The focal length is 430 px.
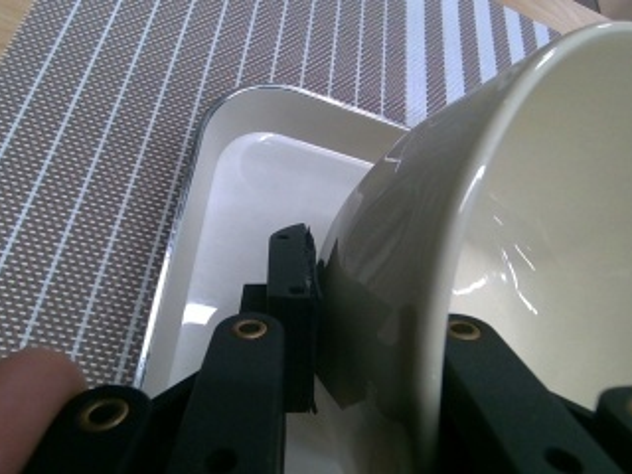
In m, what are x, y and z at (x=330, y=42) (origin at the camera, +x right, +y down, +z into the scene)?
(0.007, -0.089, 0.195)

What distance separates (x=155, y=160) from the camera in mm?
140

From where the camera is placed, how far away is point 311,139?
0.542 ft

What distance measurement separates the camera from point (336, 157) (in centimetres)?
17.0

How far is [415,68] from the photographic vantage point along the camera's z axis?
210 mm

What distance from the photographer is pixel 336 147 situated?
169 millimetres

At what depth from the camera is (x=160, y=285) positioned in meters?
0.11

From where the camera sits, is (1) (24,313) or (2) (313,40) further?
(2) (313,40)

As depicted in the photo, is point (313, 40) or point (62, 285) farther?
point (313, 40)

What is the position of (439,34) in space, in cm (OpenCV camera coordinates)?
(6.5, -10.7, 22.8)

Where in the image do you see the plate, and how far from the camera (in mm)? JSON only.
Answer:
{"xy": [257, 198], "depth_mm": 149}

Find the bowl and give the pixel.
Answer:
(542, 216)

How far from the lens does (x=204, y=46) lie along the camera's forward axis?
0.17 metres

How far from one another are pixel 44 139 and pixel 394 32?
0.17 m

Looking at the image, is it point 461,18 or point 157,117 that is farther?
point 461,18

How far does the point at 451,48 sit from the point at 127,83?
16.5 centimetres

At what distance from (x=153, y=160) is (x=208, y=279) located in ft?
0.15

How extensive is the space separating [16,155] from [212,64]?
3.06 inches

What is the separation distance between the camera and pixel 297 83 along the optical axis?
0.583 ft
